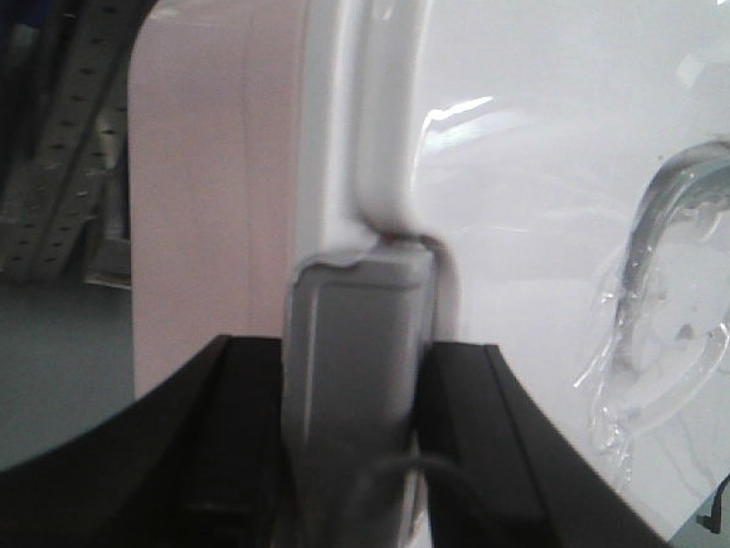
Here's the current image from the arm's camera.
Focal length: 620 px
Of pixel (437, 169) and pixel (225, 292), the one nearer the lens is pixel (437, 169).
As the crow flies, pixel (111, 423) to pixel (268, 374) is 2.8 cm.
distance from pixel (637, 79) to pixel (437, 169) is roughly 7.5 cm
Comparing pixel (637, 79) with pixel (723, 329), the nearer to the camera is pixel (637, 79).
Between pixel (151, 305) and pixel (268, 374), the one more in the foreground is pixel (268, 374).
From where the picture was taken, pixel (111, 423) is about 7.9 cm away.
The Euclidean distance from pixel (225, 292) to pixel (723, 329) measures 21.0 cm.
